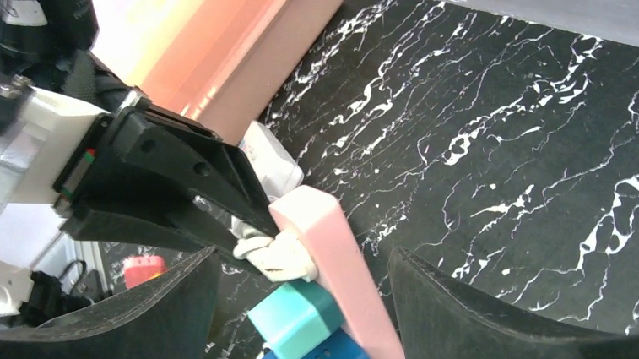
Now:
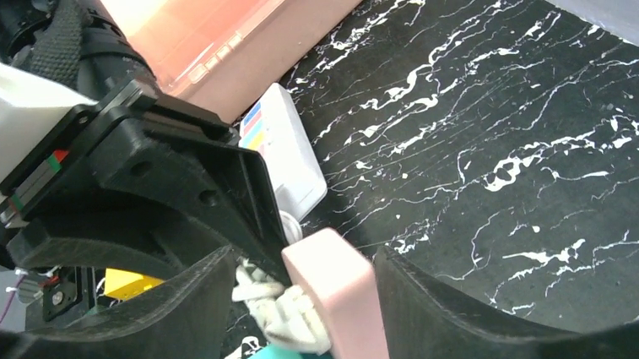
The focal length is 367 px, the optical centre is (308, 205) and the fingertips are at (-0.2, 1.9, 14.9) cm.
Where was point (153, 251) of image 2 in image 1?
[168, 225]
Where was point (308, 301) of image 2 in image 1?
[293, 236]
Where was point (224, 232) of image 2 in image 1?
[219, 198]
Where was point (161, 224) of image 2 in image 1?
[171, 209]
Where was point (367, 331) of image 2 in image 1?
[344, 254]
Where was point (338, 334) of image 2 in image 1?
[321, 259]
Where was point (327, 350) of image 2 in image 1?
[314, 276]
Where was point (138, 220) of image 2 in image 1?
[155, 207]
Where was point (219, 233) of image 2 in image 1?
[215, 199]
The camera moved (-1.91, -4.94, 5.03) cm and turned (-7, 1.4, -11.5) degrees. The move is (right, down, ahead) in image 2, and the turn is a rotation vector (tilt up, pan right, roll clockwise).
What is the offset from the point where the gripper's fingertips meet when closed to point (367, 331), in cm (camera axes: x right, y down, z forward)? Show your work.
In image 1: (344, 254)
Lens distortion: small
With the camera's turn undone = (344, 254) rotated by (7, -1.4, 11.5) degrees = (329, 214)
Parallax in y = 214 - 331 = -117 px
Pixels from centre = 214 - 205 = 9 px
Depth = (focal length · move down - pixels from centre · move ahead) / parallax = (367 · (-4.94) - 9 · 5.03) / (-117) = (-1812.98 - 45.27) / (-117) = -1858.25 / (-117) = 15.9 cm
Right of the camera = (x - centre x) · depth / focal length = (367 - 308) · 15.9 / 367 = 2.6 cm
Down from the camera = (y - centre y) · depth / focal length = (331 - 205) · 15.9 / 367 = 5.5 cm
From the fingertips = (right, down, depth) - fingertips = (2.6, 5.5, 15.9) - (-0.2, 1.9, 14.9) = (2.8, 3.6, 1.0) cm
Between the fingers? no
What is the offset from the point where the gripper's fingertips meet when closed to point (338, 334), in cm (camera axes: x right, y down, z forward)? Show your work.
In image 1: (321, 259)
Lens distortion: small
With the camera's turn undone = (321, 259) rotated by (7, -1.4, 11.5) degrees = (306, 215)
Parallax in y = 215 - 334 = -119 px
Pixels from centre = 215 - 205 = 10 px
Depth = (focal length · move down - pixels from centre · move ahead) / parallax = (367 · (-4.94) - 10 · 5.03) / (-119) = (-1812.98 - 50.3) / (-119) = -1863.28 / (-119) = 15.7 cm
Right of the camera = (x - centre x) · depth / focal length = (338 - 308) · 15.7 / 367 = 1.3 cm
Down from the camera = (y - centre y) · depth / focal length = (334 - 205) · 15.7 / 367 = 5.5 cm
From the fingertips = (right, down, depth) - fingertips = (1.3, 5.5, 15.7) - (-0.2, 1.9, 14.9) = (1.5, 3.6, 0.8) cm
Between the fingers? no
